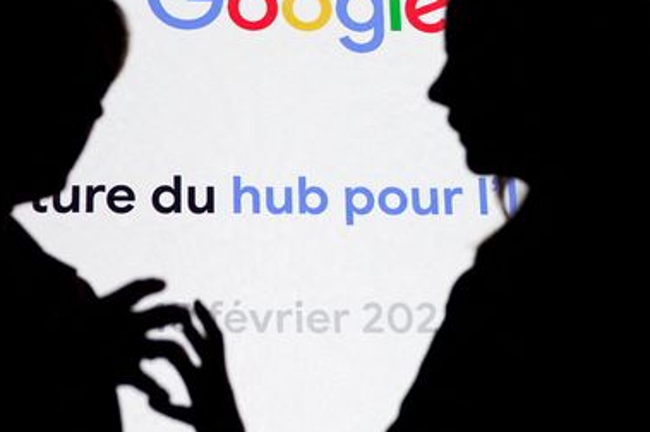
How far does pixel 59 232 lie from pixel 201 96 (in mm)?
475

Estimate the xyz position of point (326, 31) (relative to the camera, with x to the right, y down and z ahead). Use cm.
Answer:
(0, -46, 255)

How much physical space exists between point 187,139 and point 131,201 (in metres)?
0.20

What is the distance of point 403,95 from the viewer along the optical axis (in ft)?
8.30

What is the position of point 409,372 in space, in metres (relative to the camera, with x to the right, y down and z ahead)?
(0.19, 0.36, 2.35)

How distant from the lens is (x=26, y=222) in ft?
7.76

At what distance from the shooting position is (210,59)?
2.51 meters

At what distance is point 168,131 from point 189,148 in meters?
0.07

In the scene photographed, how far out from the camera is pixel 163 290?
2.36 meters

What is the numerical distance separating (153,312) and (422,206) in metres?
0.68

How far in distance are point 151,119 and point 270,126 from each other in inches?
11.3

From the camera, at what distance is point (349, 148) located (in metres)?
2.48

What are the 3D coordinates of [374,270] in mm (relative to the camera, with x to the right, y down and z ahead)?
(115, 126, 2410)

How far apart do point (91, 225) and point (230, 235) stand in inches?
12.9

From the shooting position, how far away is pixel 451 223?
8.04 feet

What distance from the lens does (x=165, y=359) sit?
7.64 feet

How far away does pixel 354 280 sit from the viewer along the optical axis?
240 centimetres

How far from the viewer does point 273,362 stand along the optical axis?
233 cm
